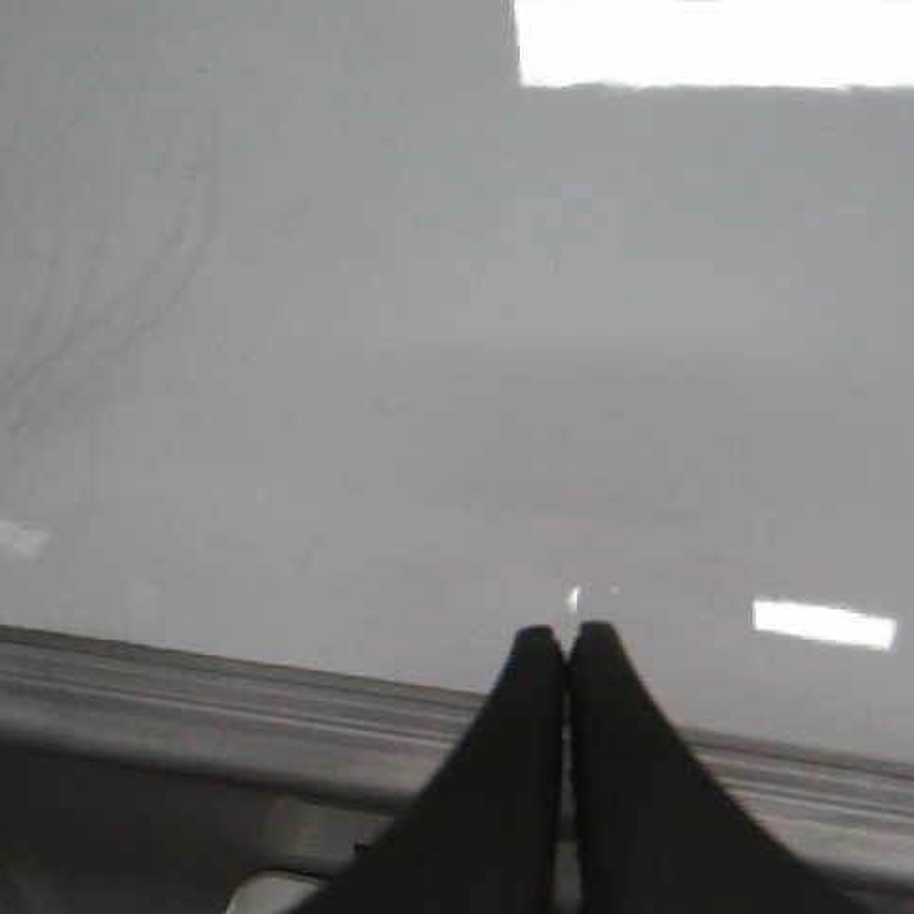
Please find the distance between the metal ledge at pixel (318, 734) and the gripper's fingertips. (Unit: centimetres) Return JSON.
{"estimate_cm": 6.9}
